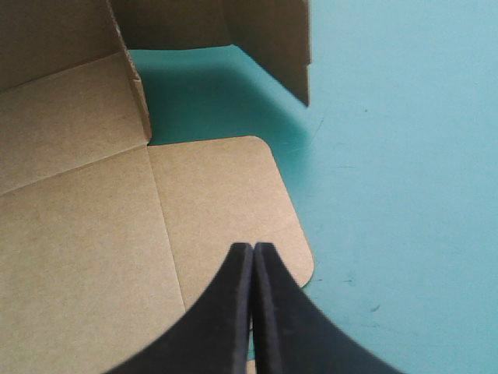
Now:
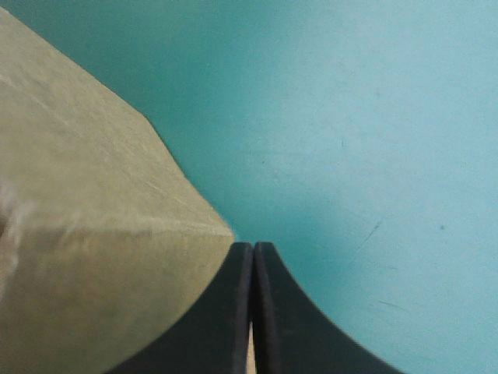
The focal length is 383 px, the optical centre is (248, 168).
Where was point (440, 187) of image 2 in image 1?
[358, 88]
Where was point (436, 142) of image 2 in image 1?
[347, 63]
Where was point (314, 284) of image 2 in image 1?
[288, 168]
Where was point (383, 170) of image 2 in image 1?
[318, 86]
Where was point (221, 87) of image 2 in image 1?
[197, 62]
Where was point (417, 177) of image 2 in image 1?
[341, 85]
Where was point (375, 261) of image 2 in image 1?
[328, 142]
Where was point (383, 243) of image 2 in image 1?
[330, 130]
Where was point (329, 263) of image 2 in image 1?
[296, 152]
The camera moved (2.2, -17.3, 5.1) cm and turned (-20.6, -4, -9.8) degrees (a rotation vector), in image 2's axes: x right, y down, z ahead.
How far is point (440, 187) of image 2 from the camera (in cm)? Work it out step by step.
Match in image 1: (358, 88)
Lens distortion: small
Without the rotation = (358, 88) rotated by (20.6, 4, 9.8) degrees = (434, -51)
Disparity in y = -51 - 187 = -238 px
Pixels from centre = -51 - 168 = -219 px
Depth = (focal length * move down - pixels from centre * move ahead) / disparity = (383 * (-17.3) - (-219) * 5.1) / (-238) = (-6625.9 - (-1116.9)) / (-238) = -5509 / (-238) = 23.1 cm
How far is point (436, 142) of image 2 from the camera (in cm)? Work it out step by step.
Match in image 1: (347, 63)
Lens distortion: small
Without the rotation = (347, 63) rotated by (20.6, 4, 9.8) degrees = (431, -87)
Disparity in y = -87 - 142 = -229 px
Pixels from centre = -87 - 168 = -255 px
Depth = (focal length * move down - pixels from centre * move ahead) / disparity = (383 * (-17.3) - (-255) * 5.1) / (-229) = (-6625.9 - (-1300.5)) / (-229) = -5325.4 / (-229) = 23.3 cm
